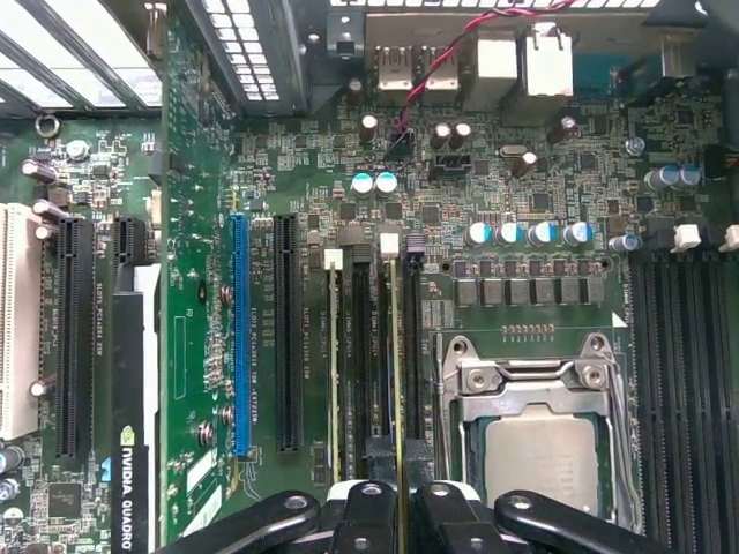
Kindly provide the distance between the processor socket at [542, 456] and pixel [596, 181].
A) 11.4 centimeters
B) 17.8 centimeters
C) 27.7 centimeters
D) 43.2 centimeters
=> A
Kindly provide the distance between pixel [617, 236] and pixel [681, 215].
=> 3.0 centimeters.
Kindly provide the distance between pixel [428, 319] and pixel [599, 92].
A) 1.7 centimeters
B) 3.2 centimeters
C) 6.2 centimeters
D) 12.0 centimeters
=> D
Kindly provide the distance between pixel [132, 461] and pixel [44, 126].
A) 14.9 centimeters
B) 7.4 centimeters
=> A
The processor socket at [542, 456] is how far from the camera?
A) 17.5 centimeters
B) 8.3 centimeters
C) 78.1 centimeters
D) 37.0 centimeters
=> A
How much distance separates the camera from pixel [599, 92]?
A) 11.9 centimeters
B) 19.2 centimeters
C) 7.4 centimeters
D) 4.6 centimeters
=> B
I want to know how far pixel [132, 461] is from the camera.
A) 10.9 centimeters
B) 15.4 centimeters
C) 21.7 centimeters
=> A
